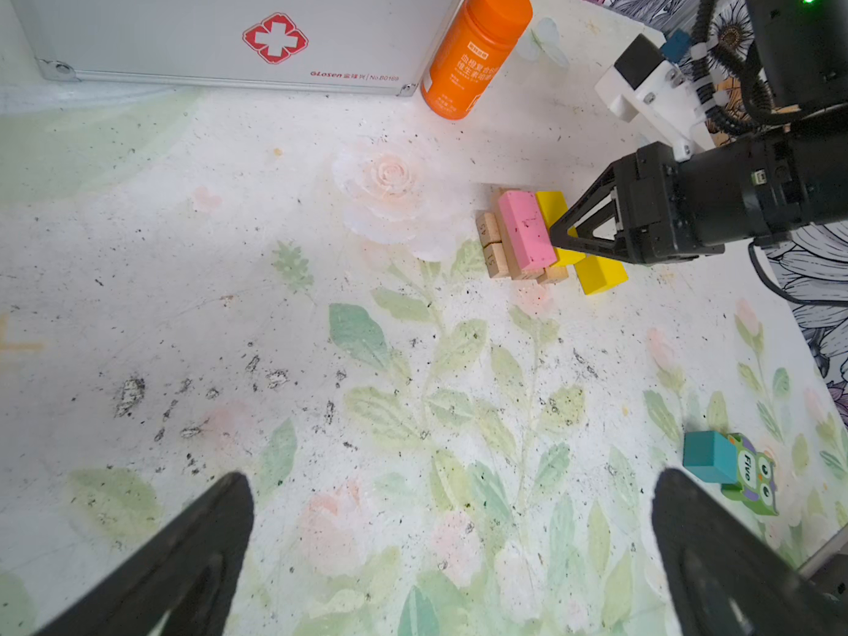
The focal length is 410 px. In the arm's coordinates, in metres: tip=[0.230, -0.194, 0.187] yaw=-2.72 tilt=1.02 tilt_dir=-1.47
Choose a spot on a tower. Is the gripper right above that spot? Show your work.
Tower: at (519, 238)
Where the gripper would land: (309, 497)
Error right in the picture ≈ 0.127 m
Error up in the picture ≈ 0.169 m
Picture right, in the arm's axes = (cos(yaw), sin(yaw)) = (cos(-2.72), sin(-2.72)) = (-0.912, -0.409)
Picture up, in the arm's axes = (-sin(yaw), cos(yaw)) = (0.409, -0.912)
Move = error right × picture right + error up × picture up = 0.127 × (-0.912, -0.409) + 0.169 × (0.409, -0.912) = (-0.047, -0.206) m
Goal = tip + move = (0.230, -0.194) + (-0.047, -0.206) = (0.183, -0.400) m
Length of the move = √((-0.047)² + (-0.206)²) = 0.211 m
Lined up (within 0.02 m)? 0.211 ≥ 0.02, so no
